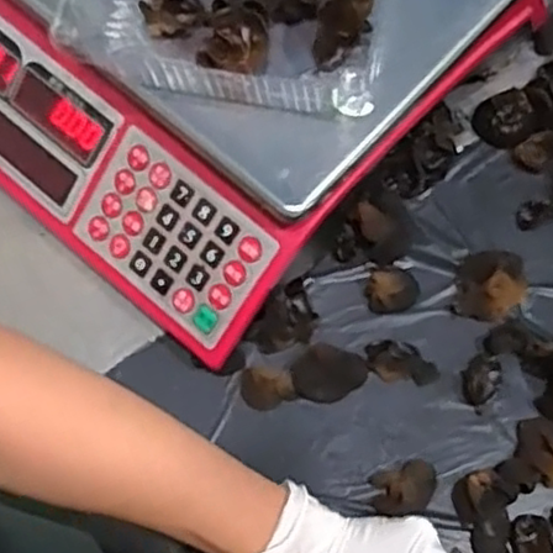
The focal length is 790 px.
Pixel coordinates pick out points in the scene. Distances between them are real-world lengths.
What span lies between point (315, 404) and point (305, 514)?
95mm

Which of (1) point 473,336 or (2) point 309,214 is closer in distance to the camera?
(2) point 309,214

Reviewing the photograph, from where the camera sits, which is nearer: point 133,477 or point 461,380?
point 133,477

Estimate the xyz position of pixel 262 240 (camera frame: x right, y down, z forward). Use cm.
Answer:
(-0.7, -2.0, 46.3)

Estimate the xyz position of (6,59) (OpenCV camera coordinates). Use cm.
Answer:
(-16.3, -13.0, 53.3)

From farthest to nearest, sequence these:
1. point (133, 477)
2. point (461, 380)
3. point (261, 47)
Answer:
point (461, 380)
point (261, 47)
point (133, 477)

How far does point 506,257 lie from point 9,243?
328 millimetres

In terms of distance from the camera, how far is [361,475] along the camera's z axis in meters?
0.478

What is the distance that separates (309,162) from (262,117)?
0.130 ft

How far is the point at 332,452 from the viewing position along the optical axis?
1.601ft

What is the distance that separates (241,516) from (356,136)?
8.41 inches

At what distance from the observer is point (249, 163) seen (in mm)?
450

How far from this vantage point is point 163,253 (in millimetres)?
490

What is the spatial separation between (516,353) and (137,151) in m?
0.263

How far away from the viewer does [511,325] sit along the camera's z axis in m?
0.491

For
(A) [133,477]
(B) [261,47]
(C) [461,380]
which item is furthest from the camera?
(C) [461,380]

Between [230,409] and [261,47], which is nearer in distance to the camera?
[261,47]

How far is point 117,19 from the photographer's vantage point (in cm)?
49.0

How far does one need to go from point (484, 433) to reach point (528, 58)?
0.276 metres

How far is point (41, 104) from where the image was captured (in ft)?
1.723

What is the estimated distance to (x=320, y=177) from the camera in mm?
436

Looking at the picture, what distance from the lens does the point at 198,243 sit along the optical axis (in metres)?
0.480

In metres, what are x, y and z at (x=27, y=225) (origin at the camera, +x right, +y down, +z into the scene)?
(-0.162, -0.031, 0.556)
